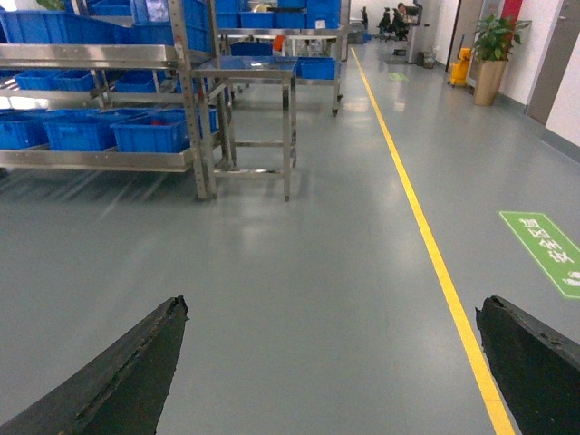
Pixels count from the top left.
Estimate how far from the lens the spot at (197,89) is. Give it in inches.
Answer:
Approx. 82 inches
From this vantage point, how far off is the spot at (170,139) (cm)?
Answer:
Approx. 201 centimetres
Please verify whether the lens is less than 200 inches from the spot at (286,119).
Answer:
Yes
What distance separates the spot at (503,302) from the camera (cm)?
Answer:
Approx. 10 centimetres
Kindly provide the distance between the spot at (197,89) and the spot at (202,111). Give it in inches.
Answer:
Approx. 6 inches
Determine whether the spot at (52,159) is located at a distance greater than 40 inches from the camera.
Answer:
Yes
